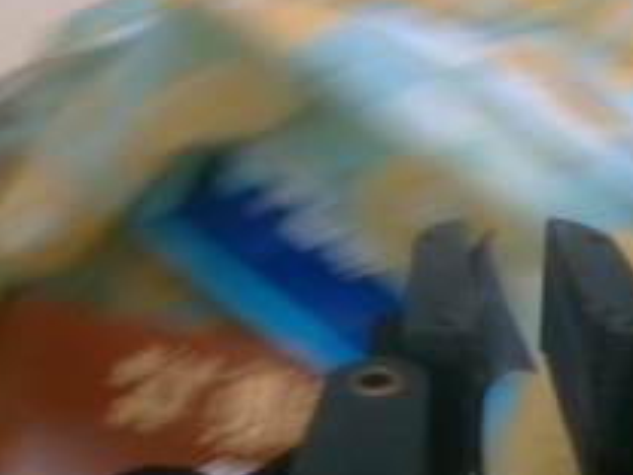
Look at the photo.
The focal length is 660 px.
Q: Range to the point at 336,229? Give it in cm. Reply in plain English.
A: Looking through the camera, the point at 336,229 is about 21.0 cm away.
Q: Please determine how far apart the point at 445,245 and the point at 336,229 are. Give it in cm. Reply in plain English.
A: The real-world distance between the point at 445,245 and the point at 336,229 is approximately 11.8 cm.
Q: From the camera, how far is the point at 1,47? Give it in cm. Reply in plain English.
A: The point at 1,47 lies at roughly 36.3 cm from the camera.
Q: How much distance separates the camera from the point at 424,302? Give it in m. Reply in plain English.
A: The estimated depth of the point at 424,302 from the camera is 0.078 m.
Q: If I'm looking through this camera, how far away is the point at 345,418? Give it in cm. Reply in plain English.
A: From the lens, the point at 345,418 is about 6.3 cm away.
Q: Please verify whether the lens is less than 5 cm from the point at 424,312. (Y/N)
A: N
